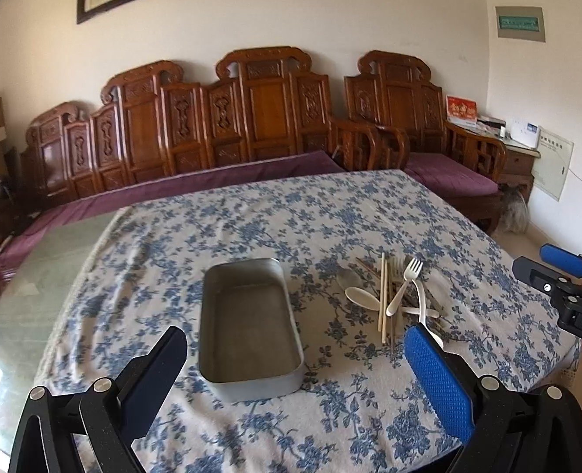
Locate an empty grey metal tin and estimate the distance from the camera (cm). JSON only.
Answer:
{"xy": [248, 326], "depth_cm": 37.7}

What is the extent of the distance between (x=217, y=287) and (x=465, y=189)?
1.147 meters

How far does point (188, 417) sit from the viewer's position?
255mm

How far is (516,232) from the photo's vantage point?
139.6cm

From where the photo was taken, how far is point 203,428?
0.800 feet

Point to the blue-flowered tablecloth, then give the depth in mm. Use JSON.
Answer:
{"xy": [252, 444], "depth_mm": 230}

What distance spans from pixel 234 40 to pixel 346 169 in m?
0.966

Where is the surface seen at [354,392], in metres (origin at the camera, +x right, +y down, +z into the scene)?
(0.076, 0.188, 0.281)

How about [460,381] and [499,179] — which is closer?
[460,381]

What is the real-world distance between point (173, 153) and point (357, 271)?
126.5 cm

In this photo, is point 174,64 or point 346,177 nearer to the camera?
point 346,177

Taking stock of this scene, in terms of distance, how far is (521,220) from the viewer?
136.6 cm

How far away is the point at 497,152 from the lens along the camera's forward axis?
1079 millimetres

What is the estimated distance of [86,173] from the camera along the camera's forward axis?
49.38 inches

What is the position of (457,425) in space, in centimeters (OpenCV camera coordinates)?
(5.3, 5.9, 5.7)

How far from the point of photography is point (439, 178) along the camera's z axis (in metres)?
1.073

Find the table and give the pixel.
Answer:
(33, 287)

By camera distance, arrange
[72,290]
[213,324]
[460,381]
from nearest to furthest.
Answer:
1. [460,381]
2. [213,324]
3. [72,290]

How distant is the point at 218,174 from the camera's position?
1262mm

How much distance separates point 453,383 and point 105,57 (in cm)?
186.9
